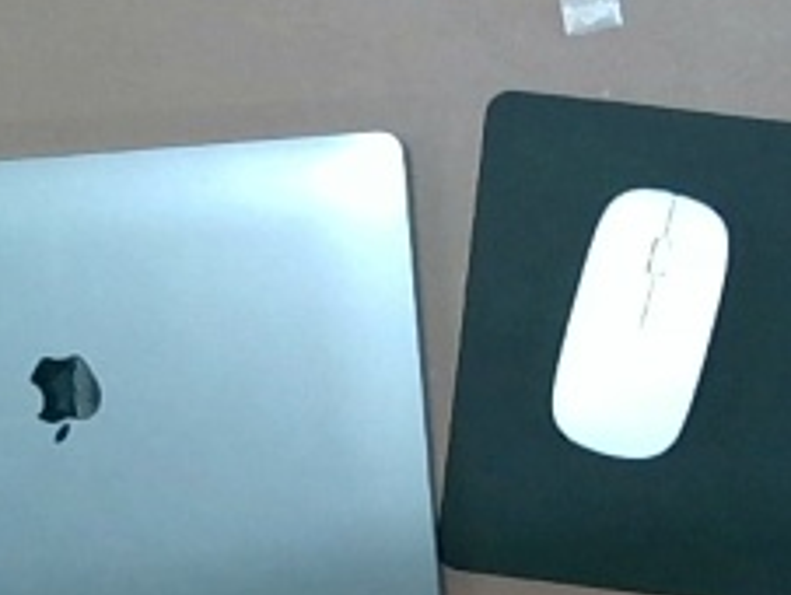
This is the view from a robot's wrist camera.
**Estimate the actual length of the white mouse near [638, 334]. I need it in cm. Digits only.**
11.2

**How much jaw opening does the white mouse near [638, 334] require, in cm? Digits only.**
5.7

